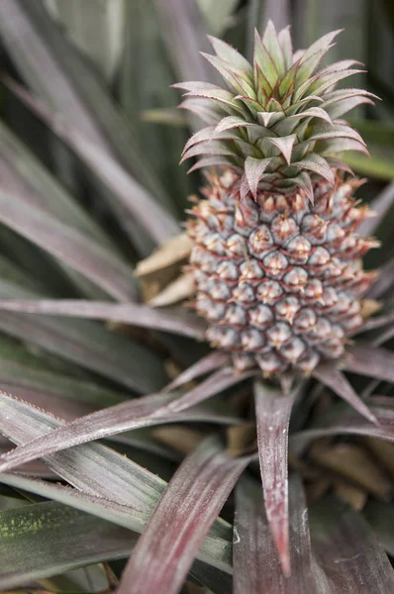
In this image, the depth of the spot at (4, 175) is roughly 661 mm.
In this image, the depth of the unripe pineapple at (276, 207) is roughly 526 mm.
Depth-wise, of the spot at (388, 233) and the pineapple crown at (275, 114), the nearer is the pineapple crown at (275, 114).
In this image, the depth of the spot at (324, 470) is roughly 620 mm.
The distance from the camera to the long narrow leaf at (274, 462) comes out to 466 mm.
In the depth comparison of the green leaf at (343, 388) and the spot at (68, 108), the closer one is the green leaf at (343, 388).
